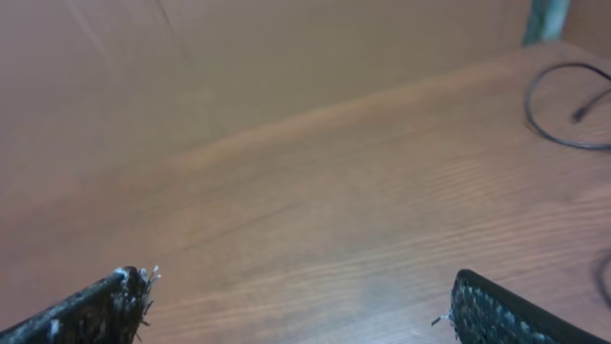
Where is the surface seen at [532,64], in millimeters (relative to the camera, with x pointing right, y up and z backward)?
(449, 207, -600)

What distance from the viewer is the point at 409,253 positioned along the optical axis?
386 millimetres

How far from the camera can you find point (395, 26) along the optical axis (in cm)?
59.3

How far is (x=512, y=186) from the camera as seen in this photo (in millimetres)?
417

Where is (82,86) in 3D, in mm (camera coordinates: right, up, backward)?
(-424, 162, -590)

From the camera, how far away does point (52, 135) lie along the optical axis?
645 mm

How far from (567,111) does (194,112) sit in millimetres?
672

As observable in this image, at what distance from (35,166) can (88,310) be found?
2.722ft

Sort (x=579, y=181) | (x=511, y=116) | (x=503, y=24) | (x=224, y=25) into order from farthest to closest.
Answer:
(x=503, y=24), (x=224, y=25), (x=511, y=116), (x=579, y=181)

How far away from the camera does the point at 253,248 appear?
45.4 cm

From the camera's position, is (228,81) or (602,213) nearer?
(602,213)

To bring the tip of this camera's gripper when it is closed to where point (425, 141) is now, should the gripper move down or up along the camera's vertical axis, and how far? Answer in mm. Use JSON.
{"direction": "up", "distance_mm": 83}

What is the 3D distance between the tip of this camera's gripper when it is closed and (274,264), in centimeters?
34.7

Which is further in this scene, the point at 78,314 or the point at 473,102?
the point at 473,102

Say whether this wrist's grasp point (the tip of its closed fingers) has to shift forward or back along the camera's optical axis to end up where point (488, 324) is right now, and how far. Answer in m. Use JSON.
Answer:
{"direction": "back", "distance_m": 0.017}

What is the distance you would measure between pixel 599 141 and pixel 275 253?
1.587 feet

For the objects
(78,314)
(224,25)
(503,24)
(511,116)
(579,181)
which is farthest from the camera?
(503,24)

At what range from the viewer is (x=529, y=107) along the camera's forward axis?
51.7 cm

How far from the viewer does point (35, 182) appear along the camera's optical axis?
712mm

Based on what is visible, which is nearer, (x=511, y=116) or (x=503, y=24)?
(x=511, y=116)

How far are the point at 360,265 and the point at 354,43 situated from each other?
42.6cm

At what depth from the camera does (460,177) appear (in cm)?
45.0

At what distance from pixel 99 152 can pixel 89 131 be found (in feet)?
0.180

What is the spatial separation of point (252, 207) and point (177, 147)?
29.8cm

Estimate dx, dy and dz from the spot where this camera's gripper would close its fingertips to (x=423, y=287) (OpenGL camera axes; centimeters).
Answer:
(13.9, -9.9, -25.9)

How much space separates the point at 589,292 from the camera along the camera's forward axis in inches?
12.12

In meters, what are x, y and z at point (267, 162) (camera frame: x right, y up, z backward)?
(-0.066, 0.014, -0.590)
